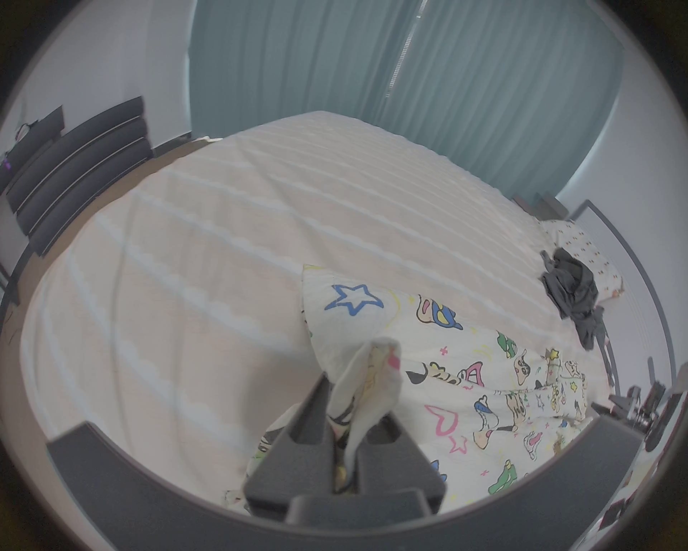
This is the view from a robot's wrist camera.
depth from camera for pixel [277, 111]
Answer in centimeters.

108.3 cm

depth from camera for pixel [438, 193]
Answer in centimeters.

44.8 cm

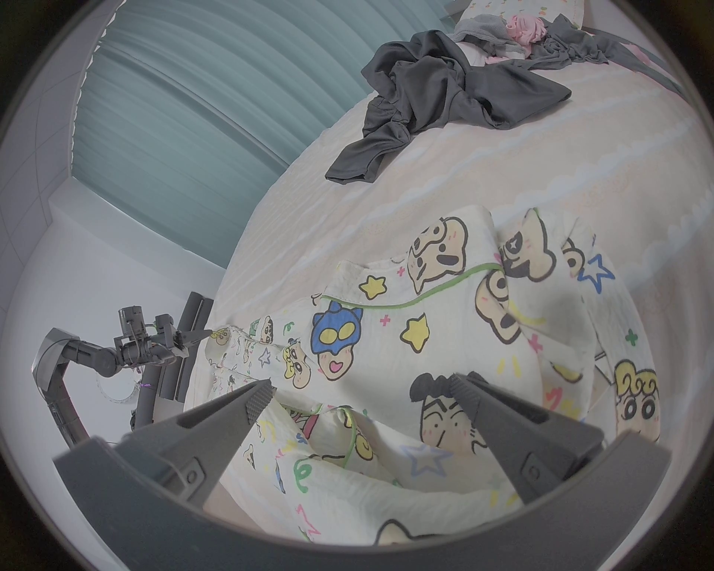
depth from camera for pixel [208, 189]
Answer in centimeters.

134.7 cm

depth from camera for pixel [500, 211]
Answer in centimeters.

11.1 cm

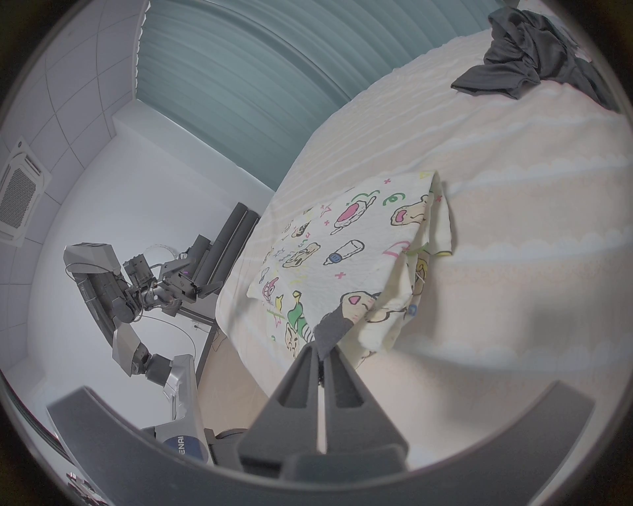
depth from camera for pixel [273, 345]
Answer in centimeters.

23.8 cm

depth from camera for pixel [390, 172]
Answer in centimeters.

23.7 cm

